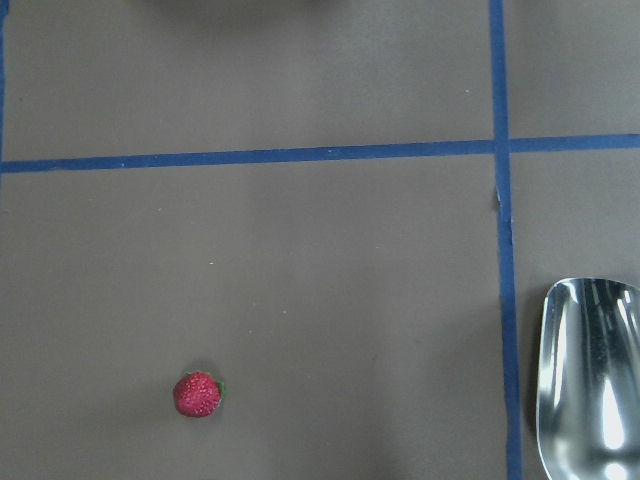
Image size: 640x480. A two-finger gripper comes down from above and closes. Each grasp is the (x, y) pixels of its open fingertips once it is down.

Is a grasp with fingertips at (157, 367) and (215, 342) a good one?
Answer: No

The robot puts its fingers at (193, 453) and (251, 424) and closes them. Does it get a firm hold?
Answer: No

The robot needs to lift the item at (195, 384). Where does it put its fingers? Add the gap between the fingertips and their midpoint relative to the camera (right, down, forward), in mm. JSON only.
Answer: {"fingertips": [[183, 360], [221, 424]], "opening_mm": 54, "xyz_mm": [-87, 112, 337]}

